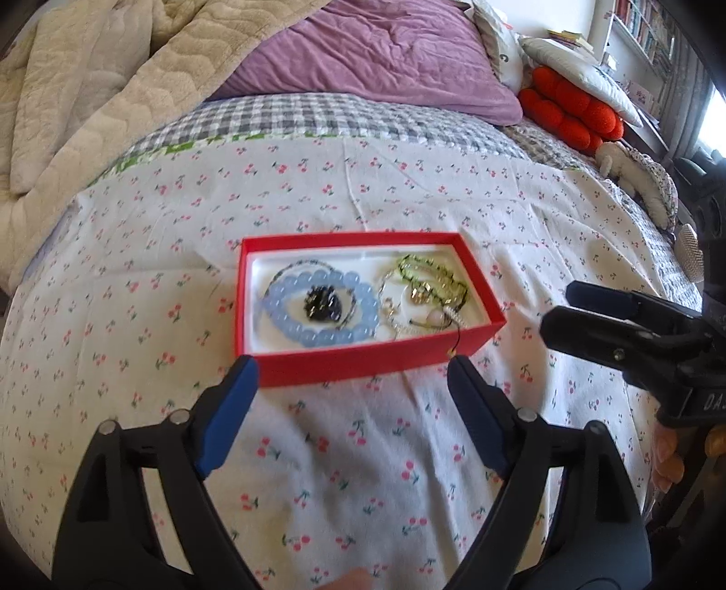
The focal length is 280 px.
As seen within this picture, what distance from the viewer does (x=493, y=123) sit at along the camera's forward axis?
0.571 metres

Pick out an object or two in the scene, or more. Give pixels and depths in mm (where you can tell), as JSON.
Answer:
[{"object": "pale blue bead bracelet", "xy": [290, 325]}, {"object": "red box", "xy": [363, 363], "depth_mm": 171}, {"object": "green bead bracelet", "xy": [431, 272]}]

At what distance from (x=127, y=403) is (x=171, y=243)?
15.0cm

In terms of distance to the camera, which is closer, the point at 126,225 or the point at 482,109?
the point at 126,225

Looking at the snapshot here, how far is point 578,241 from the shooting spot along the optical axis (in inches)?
12.65

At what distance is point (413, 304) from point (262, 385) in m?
0.121

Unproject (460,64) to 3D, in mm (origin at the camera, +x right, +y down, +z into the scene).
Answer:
(273, -550, 491)

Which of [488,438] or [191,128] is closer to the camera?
[488,438]

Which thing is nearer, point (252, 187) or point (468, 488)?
point (468, 488)

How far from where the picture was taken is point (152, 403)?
15.2 centimetres

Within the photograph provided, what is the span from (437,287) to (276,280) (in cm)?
12.0

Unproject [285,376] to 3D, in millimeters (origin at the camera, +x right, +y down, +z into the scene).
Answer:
(-41, 57, 166)

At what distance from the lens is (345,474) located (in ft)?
0.499

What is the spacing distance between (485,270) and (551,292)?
87mm

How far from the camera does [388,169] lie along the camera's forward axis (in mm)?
338

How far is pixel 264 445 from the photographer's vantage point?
0.499 feet

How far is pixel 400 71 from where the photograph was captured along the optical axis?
47.4 centimetres

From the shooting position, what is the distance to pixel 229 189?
29.0cm
